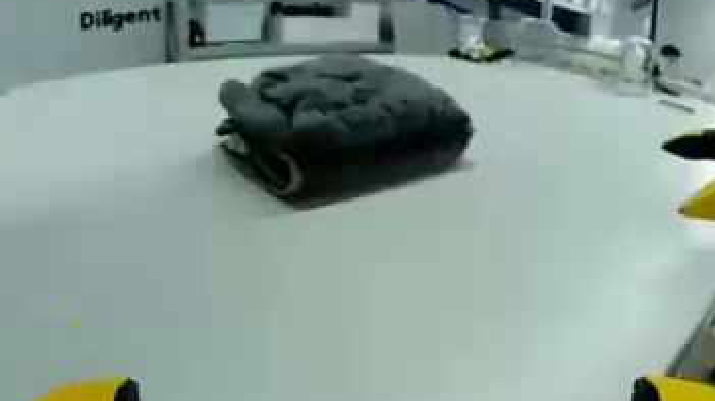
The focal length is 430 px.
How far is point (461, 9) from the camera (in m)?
3.623
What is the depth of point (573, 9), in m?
3.775
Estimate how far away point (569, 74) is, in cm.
132.6
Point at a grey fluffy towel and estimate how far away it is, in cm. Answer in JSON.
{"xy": [331, 125], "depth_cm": 27.5}
